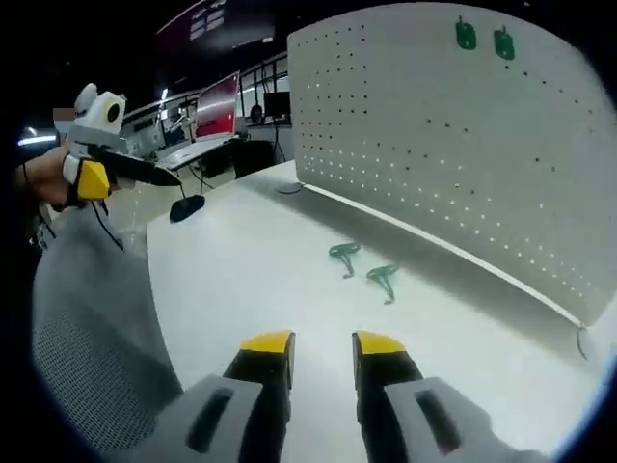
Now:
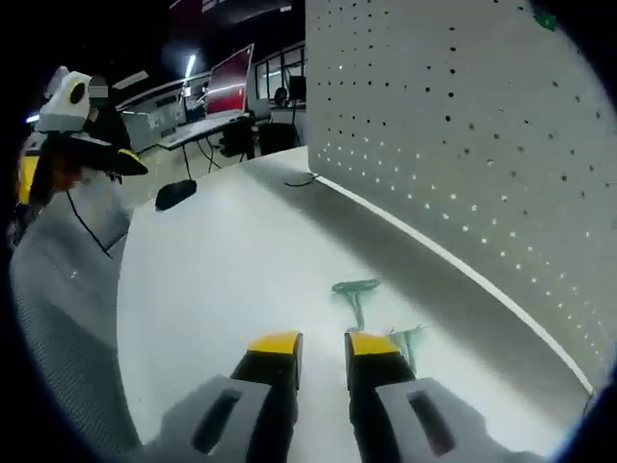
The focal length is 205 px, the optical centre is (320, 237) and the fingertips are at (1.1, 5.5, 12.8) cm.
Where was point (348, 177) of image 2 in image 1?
[333, 182]
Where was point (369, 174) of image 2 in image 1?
[350, 179]
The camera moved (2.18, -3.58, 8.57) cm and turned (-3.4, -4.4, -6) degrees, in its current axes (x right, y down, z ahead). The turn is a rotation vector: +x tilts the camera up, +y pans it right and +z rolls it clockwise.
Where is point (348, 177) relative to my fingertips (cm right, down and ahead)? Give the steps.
Same point in image 1: (333, 182)
Lens distortion: small
Without the rotation = (333, 182) rotated by (3.4, 4.4, 6) degrees = (356, 171)
Shift in x = 356 - 348 = 8 px, too small to triangulate
Depth ~ 30.1 cm
Right of the camera ~ 4.3 cm
Down from the camera ~ -9.2 cm
From the fingertips = (right, down, depth) - fingertips = (4.3, -9.2, 30.1) - (1.1, 5.5, 12.8) = (3.2, -14.7, 17.3) cm
Would closing now pinch that exact spot? no
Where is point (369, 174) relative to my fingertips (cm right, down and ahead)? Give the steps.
Same point in image 1: (350, 179)
Lens distortion: small
Without the rotation = (350, 179) rotated by (3.4, 4.4, 6) degrees = (374, 169)
Shift in x = 374 - 369 = 5 px, too small to triangulate
Depth ~ 26.4 cm
Right of the camera ~ 6.7 cm
Down from the camera ~ -8.6 cm
From the fingertips = (right, down, depth) - fingertips = (6.7, -8.6, 26.4) - (1.1, 5.5, 12.8) = (5.6, -14.1, 13.6) cm
Would closing now pinch that exact spot? no
